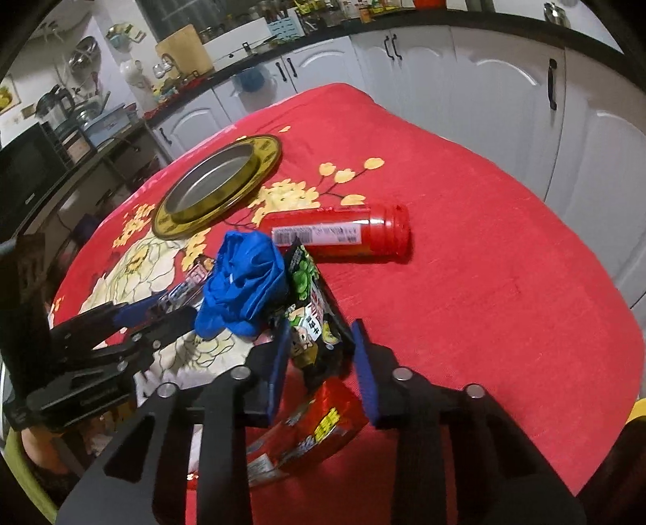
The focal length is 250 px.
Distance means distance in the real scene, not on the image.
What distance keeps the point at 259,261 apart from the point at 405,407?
97mm

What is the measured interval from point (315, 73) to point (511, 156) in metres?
1.117

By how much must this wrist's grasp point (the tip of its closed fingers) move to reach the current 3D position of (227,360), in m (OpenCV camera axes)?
(-0.059, 0.022, 0.009)

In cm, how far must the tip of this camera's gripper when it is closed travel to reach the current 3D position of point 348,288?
3.1

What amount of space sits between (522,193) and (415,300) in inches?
4.94

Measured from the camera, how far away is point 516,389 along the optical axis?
7.8 centimetres

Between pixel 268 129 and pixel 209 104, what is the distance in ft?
3.757

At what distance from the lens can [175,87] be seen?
1151 millimetres

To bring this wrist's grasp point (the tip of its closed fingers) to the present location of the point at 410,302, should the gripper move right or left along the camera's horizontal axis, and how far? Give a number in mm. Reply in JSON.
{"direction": "right", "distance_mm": 46}

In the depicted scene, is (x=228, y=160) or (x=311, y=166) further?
(x=228, y=160)

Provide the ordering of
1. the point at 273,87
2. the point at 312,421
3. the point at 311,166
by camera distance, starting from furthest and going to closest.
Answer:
the point at 273,87 > the point at 311,166 > the point at 312,421

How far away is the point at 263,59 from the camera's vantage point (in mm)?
970

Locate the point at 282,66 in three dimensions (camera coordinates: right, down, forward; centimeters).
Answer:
(-21.3, -109.1, 102.1)

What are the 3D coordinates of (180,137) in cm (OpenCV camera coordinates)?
(-82.9, -75.5, 114.7)

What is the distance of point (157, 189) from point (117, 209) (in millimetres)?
330

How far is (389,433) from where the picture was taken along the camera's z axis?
0.090m

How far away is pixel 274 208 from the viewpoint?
20.6 centimetres

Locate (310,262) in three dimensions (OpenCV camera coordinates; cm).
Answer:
(-0.6, -0.1, 12.7)

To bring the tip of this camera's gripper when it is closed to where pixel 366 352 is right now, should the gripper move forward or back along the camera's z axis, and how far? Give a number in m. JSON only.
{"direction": "back", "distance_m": 0.037}

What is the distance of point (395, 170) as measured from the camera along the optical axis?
184 mm

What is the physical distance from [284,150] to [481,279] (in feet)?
0.800

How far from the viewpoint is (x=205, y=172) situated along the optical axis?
0.323m

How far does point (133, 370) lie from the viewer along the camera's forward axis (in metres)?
0.094

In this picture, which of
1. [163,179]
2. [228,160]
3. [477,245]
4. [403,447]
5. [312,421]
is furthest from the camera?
[163,179]

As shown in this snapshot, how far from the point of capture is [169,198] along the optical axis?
0.934 feet

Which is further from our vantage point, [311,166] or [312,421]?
[311,166]

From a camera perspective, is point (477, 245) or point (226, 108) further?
point (226, 108)
